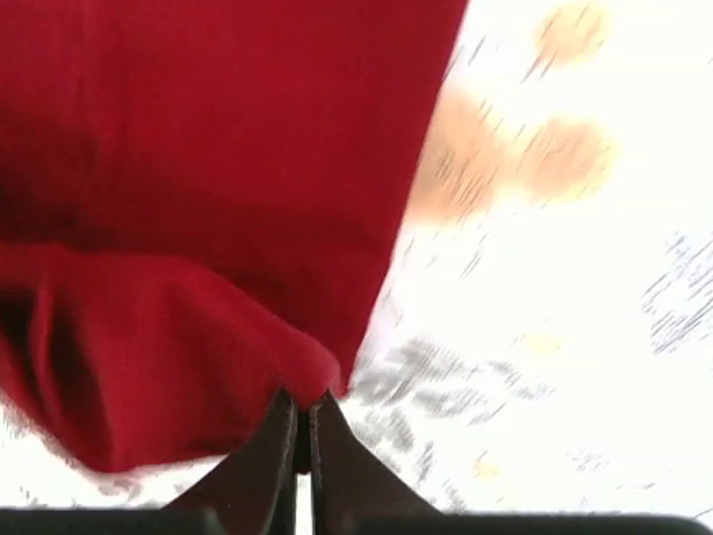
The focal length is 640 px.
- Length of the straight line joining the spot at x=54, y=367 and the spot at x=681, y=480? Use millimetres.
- About 232 millimetres.
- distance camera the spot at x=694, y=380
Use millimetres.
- Its depth is about 235 millimetres.
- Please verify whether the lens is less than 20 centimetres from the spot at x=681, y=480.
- No
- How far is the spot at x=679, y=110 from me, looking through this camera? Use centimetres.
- Maybe 20.2 centimetres.
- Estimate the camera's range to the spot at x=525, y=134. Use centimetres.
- Around 21.3 centimetres.
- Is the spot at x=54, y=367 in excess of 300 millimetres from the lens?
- No
